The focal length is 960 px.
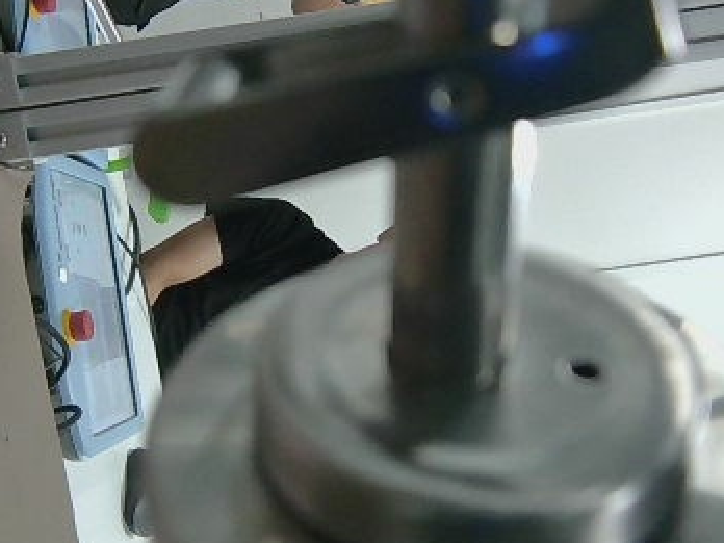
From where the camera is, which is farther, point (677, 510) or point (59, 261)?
point (59, 261)

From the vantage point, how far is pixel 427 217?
11.7 cm

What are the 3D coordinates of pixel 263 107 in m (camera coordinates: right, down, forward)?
(-0.012, -0.020, 0.116)

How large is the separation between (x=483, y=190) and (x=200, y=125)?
0.036 meters

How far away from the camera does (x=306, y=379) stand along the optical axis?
0.412 feet

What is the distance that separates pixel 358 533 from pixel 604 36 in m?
0.063

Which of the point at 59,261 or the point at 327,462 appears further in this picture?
the point at 59,261

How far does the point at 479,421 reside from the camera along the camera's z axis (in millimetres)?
118

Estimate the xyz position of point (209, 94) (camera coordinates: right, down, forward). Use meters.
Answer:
(-0.019, -0.022, 0.120)

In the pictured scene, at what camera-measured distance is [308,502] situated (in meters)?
0.116

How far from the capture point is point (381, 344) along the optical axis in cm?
13.0

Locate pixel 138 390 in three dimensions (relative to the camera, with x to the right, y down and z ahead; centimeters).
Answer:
(-25.7, 13.6, 109.9)

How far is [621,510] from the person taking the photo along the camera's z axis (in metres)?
0.110

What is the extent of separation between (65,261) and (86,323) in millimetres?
68

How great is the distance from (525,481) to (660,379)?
0.086 ft

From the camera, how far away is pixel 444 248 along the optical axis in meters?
0.118

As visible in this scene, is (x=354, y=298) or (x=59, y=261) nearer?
(x=354, y=298)

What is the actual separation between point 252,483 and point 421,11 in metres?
0.062

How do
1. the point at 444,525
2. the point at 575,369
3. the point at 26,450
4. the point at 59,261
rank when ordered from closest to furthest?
the point at 444,525
the point at 575,369
the point at 26,450
the point at 59,261

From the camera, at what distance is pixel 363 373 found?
12.6 cm

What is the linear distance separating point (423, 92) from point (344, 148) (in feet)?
0.038

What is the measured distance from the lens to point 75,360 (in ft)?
2.964

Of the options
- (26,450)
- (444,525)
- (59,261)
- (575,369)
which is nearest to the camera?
(444,525)
